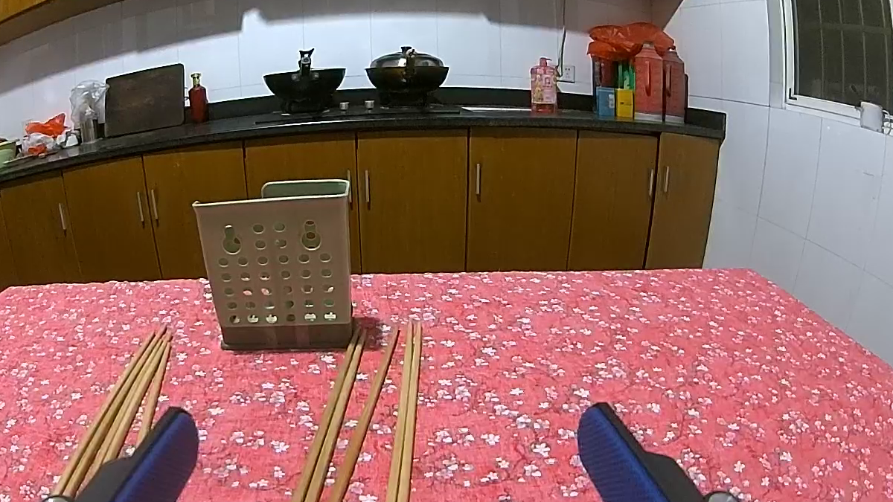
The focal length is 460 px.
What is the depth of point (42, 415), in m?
0.298
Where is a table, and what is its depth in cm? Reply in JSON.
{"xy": [690, 395], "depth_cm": 31.8}
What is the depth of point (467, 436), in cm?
30.3
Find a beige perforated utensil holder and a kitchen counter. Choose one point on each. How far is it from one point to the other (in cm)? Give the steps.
Beige perforated utensil holder: pixel (281, 276), depth ≈ 38.6 cm
Kitchen counter: pixel (529, 119), depth ≈ 145.5 cm
Offset in the image plane ≈ 80.1 cm
Depth offset = 145.5 − 38.6 = 106.9 cm
Total distance = √(offset in the image plane² + depth offset²) = √(80.1² + 106.9²) = 133.6 cm
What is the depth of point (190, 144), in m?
1.374
